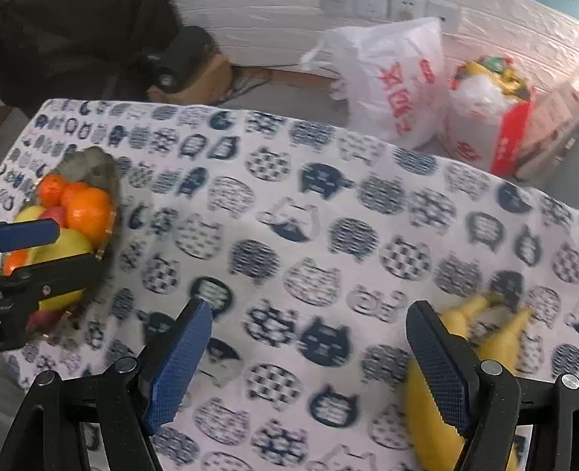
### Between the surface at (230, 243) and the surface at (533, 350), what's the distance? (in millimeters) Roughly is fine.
281 mm

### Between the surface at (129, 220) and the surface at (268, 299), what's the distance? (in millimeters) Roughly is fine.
183 mm

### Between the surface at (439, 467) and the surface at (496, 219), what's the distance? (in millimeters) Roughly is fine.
208 mm

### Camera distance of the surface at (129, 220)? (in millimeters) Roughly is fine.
301 mm

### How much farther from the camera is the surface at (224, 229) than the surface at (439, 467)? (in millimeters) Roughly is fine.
108 mm

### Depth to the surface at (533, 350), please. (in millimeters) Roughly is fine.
185 mm

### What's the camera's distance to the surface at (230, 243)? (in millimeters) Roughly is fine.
254 mm

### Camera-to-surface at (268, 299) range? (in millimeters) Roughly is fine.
238 mm

